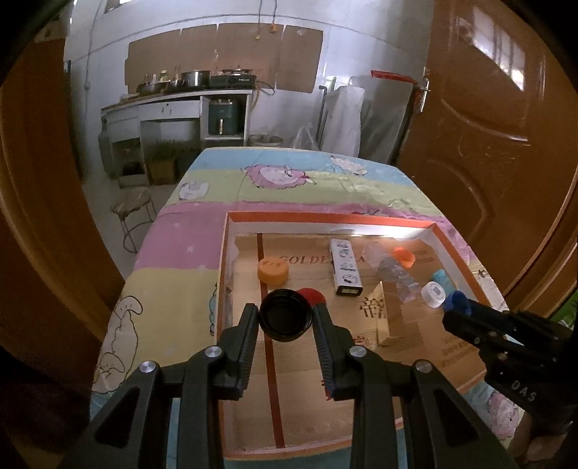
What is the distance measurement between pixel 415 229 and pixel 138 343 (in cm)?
36.1

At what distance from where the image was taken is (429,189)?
76.6 cm

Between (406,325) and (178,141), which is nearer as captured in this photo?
(406,325)

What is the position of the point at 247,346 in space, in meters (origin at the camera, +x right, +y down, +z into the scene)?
(-0.016, 0.038, 0.084)

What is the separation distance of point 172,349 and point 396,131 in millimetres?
1382

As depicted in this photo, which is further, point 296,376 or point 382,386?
point 296,376

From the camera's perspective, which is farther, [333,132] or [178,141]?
[178,141]

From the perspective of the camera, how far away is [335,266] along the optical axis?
0.22 m

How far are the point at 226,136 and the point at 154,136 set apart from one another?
655mm

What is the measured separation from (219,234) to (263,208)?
0.266 ft

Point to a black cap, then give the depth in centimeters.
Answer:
(285, 319), 11.9 centimeters

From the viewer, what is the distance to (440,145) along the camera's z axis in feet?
2.17

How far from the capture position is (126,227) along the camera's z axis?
114.5cm

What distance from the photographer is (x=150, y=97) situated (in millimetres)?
1040

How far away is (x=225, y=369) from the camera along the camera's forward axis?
0.07m

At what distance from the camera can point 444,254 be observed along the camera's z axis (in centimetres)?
26.1

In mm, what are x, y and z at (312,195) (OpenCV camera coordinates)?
(42, -91, 349)

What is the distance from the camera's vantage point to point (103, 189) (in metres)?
1.47
